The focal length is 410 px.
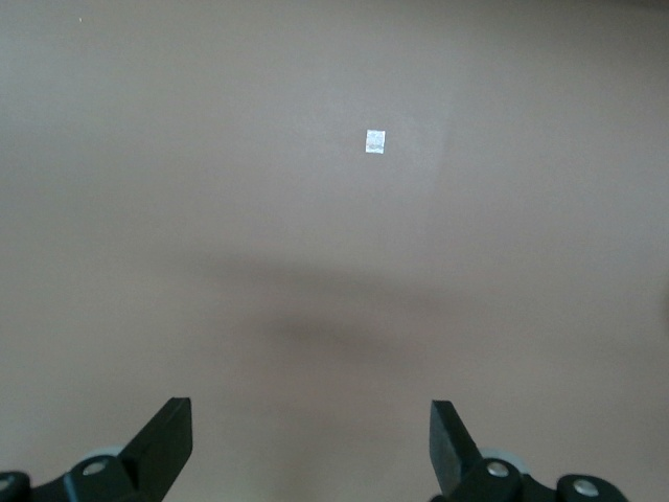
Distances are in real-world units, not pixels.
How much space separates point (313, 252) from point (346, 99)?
0.209 metres

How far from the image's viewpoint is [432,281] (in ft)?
1.852

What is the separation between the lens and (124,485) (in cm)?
9.9

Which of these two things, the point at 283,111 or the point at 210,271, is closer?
the point at 283,111

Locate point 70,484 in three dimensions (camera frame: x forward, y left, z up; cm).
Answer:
(10.0, 6.7, -5.7)

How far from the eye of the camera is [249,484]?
2.042 ft

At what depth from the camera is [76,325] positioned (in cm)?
59.9

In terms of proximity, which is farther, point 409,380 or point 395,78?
point 409,380

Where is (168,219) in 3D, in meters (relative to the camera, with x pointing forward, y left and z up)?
(0.570, 0.239, 0.051)

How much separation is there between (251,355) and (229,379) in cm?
5.1

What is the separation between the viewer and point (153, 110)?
55.0 cm

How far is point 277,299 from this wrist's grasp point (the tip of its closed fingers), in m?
0.421

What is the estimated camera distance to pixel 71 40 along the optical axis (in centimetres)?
54.2

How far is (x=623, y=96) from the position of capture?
51.9 centimetres

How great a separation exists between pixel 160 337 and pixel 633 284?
26.60 inches

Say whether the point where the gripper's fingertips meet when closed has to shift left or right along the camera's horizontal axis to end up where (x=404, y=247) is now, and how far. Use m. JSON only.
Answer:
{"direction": "right", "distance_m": 0.101}

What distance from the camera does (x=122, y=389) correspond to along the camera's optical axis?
2.003 feet

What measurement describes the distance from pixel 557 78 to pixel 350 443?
1.907 ft

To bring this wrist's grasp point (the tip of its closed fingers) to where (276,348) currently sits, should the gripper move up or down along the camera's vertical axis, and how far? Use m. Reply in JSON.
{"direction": "down", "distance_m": 0.073}

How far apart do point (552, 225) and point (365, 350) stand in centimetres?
31.0

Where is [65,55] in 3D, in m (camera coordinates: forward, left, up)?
(0.545, 0.370, 0.271)

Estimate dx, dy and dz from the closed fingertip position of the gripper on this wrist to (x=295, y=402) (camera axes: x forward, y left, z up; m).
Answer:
(0.435, 0.053, -0.155)

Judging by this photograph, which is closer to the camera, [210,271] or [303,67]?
[303,67]

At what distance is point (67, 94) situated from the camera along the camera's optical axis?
55.2 cm

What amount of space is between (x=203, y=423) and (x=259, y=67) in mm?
519
